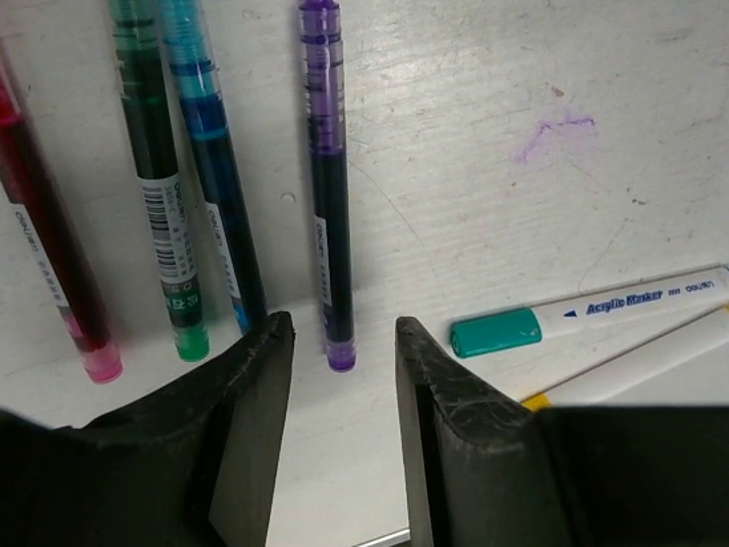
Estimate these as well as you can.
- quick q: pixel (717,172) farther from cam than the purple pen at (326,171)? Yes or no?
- yes
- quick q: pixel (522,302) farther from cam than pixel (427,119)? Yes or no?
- yes
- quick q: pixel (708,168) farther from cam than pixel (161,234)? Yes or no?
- yes
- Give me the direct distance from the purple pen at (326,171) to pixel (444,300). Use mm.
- 69 mm
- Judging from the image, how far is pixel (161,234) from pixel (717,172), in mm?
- 183 mm
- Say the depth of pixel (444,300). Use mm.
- 179 mm
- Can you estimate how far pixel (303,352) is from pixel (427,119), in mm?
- 85 mm
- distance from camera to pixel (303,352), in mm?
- 175 mm
